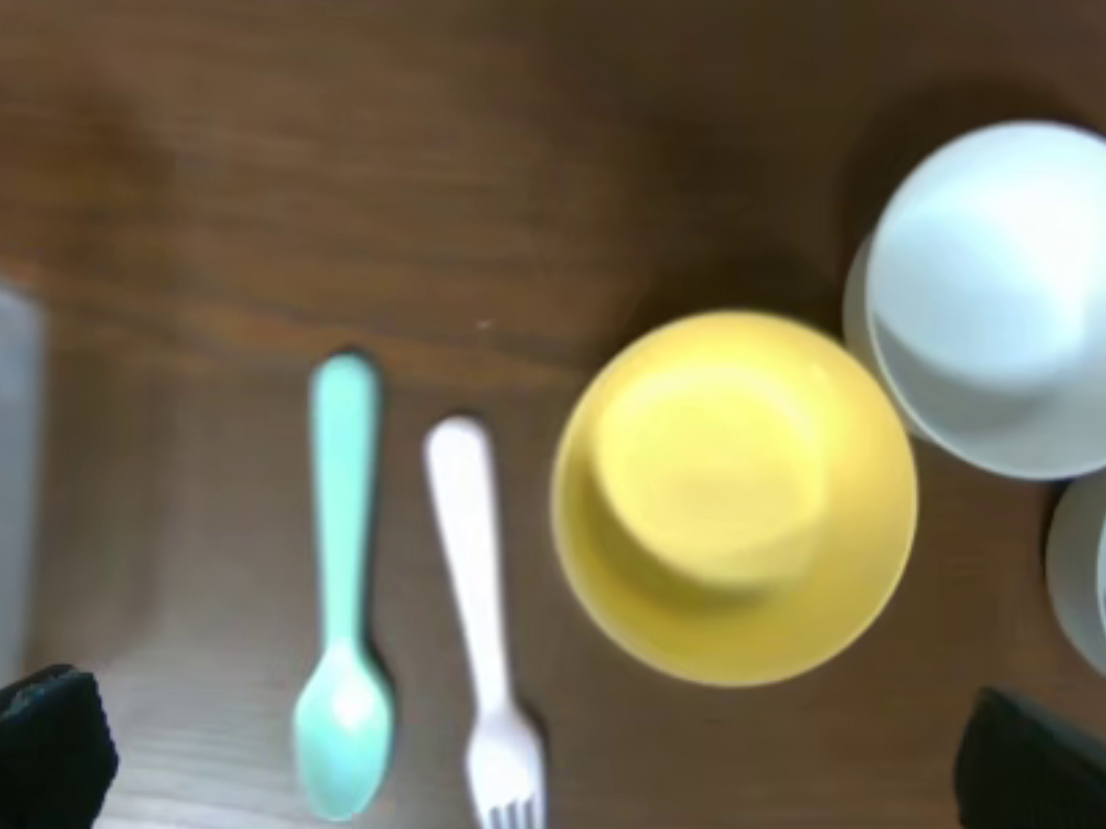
Planning a pinch grasp on the yellow bowl @ <731, 470>: how wide is it, in millimetres? Tell me briefly.
Answer:
roughly 120 mm
how far away is the yellow bowl @ <731, 470> from the camera in this shot
Answer in millimetres. Tell me briefly.
Answer:
Roughly 331 mm.
